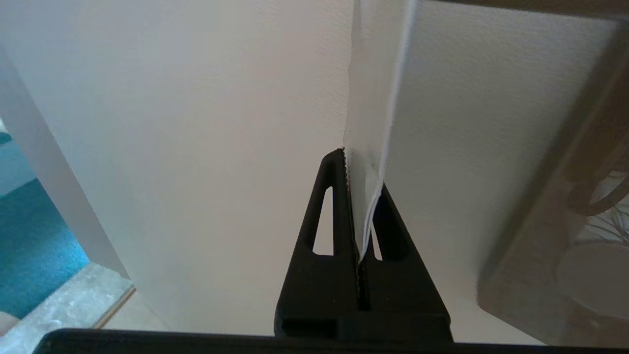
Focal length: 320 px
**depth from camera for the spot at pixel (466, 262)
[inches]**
6.7 inches.

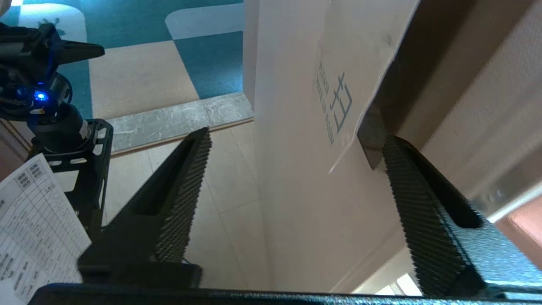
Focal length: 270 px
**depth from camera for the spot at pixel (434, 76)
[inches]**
5.9 inches.

